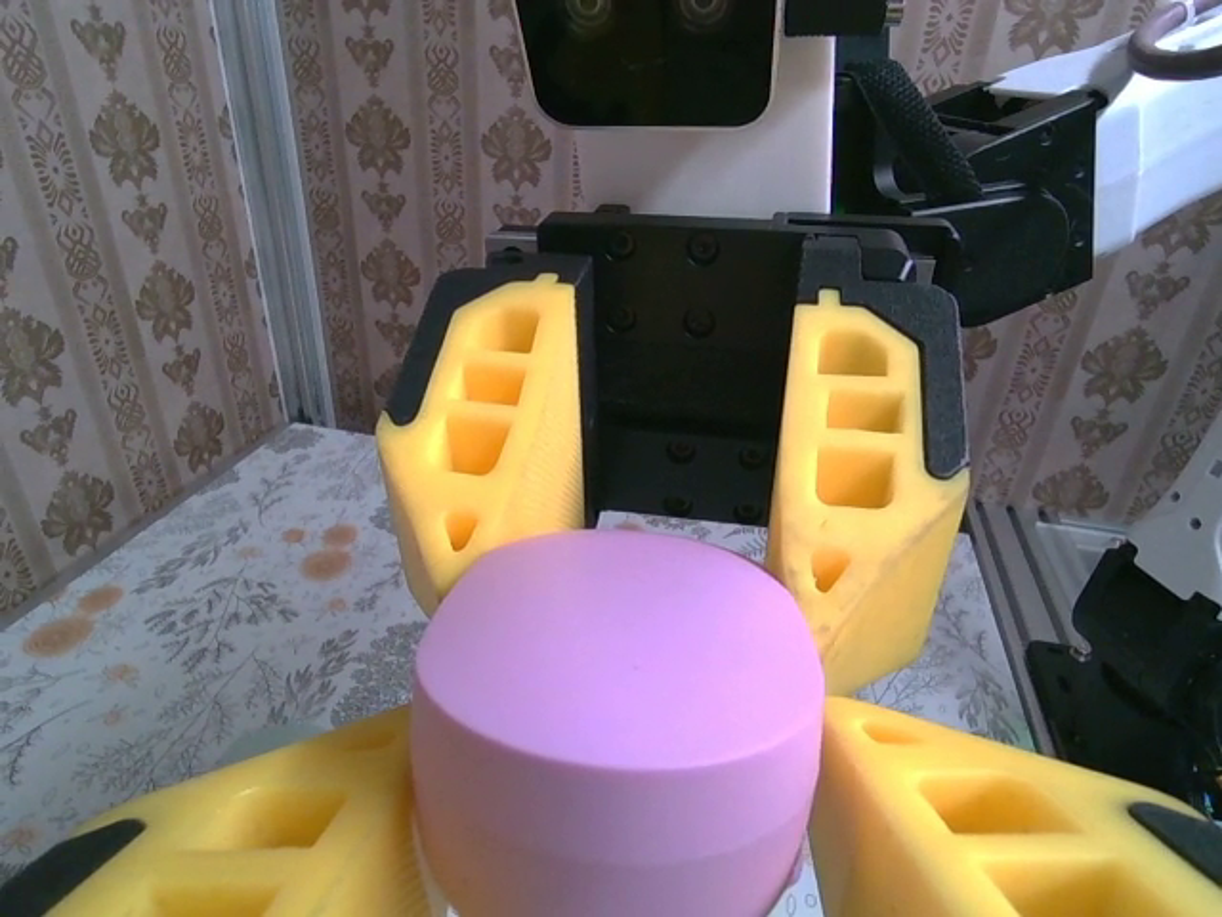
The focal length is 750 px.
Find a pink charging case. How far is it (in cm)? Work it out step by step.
Pixel: (617, 705)
Edges: (411, 724), (821, 724)
Size in the image = 821 − 411 = 410 px
Actual size ≈ 3.5 cm
Distance from the camera = focal length × actual size ÷ size in the image = 750 × 3.5 ÷ 410 = 6.4 cm
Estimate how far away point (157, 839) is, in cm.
6.0
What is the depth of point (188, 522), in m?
0.643
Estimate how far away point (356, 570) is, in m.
0.600
